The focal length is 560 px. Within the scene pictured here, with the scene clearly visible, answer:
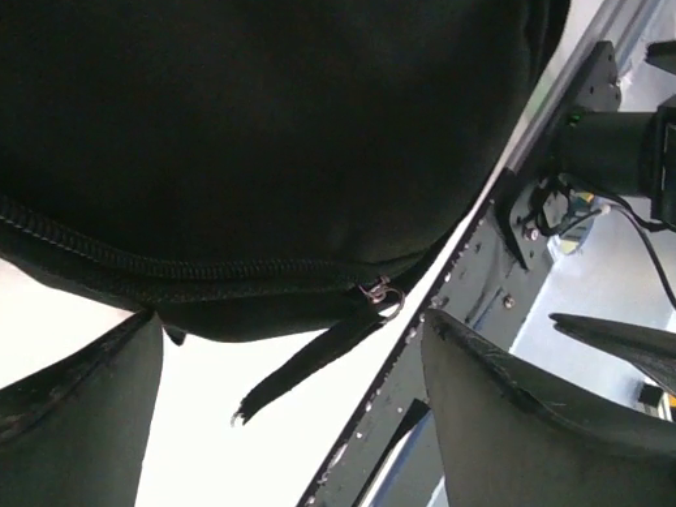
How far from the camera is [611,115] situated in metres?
0.423

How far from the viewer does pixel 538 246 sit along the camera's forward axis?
0.456 meters

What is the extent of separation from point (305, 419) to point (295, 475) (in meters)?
0.032

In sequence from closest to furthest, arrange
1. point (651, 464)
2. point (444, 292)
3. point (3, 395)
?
point (651, 464) → point (3, 395) → point (444, 292)

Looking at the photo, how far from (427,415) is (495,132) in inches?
8.28

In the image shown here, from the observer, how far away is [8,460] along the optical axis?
0.066m

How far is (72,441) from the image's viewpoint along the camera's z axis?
0.278 ft

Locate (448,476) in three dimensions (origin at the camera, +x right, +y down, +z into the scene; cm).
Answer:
(2.4, 4.8, 12.3)

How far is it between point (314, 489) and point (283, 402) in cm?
6.9

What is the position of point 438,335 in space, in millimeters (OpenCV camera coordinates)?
(23, 19, 132)

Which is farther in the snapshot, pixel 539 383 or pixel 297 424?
pixel 297 424

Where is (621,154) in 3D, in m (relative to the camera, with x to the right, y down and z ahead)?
(0.197, -0.069, 0.404)

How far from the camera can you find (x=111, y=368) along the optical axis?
102 mm

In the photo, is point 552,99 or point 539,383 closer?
point 539,383

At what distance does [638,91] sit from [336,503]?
0.479 m

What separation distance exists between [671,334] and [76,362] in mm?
177

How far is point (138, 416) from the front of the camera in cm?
12.1

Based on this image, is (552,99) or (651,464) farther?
(552,99)

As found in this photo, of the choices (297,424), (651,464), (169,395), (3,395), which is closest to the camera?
(651,464)

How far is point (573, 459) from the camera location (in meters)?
0.069

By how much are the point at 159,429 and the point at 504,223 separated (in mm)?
282

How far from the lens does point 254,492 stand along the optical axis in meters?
0.287

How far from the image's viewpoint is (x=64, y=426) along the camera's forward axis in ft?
0.268
